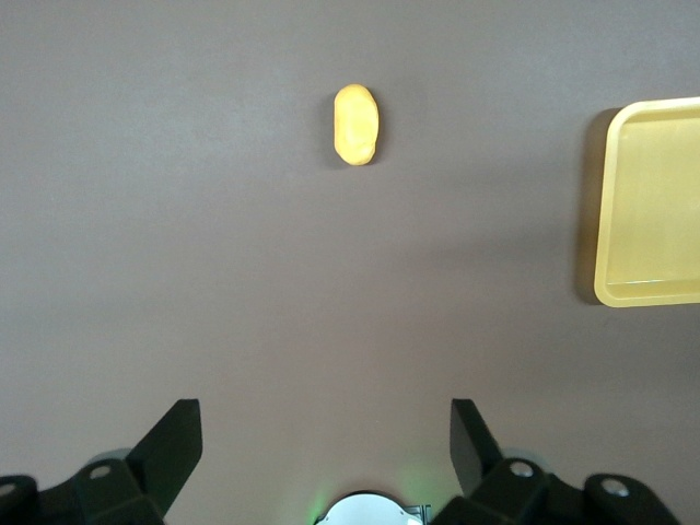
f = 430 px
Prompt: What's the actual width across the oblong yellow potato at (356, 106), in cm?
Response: Maybe 4.8 cm.

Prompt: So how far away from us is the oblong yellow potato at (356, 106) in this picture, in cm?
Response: The oblong yellow potato at (356, 106) sits about 46.8 cm away.

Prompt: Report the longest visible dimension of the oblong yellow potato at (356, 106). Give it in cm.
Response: Around 8.7 cm long.

